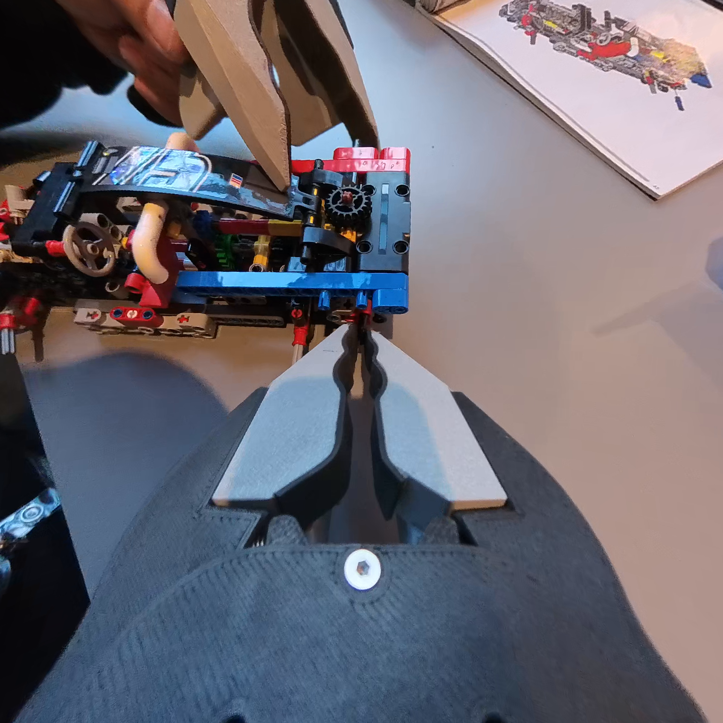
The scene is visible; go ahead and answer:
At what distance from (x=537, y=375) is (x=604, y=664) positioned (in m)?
0.140

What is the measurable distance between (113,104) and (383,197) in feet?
0.877

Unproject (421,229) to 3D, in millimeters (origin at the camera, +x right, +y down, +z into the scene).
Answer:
(39, -85, 195)

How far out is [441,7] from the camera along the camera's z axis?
26.2 cm

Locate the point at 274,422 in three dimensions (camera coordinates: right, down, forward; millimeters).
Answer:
(-24, 17, 83)

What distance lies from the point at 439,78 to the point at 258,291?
249 mm

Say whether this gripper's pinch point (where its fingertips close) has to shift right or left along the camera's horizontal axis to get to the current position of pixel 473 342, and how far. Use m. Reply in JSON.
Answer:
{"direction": "right", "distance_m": 0.063}

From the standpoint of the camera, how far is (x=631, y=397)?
156 millimetres

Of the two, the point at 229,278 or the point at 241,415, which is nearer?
the point at 241,415

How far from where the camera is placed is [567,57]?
240 millimetres

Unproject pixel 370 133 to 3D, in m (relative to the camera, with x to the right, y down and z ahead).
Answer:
(0.005, -0.123, 0.164)

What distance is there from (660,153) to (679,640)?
0.912 ft

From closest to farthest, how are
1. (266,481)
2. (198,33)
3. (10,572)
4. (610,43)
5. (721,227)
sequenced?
(266,481), (198,33), (10,572), (721,227), (610,43)

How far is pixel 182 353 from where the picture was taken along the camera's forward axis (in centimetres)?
17.3

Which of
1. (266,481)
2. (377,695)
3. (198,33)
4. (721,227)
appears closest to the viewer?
(377,695)

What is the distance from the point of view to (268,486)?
2.63 inches

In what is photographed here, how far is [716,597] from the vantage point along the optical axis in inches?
5.01

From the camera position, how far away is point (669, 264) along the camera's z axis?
18.0 cm

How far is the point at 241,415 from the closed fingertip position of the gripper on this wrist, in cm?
8.1

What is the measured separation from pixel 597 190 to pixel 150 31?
0.261 m

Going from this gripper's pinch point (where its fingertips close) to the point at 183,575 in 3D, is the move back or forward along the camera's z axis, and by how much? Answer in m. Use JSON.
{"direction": "back", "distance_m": 0.101}

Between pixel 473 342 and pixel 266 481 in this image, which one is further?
pixel 473 342

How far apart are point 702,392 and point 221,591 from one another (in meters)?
0.225

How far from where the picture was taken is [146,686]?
3.8cm

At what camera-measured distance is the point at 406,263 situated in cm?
13.5

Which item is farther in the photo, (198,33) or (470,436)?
(198,33)

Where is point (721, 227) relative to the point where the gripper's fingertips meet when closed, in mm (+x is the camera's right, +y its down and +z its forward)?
(223, -69, 34)
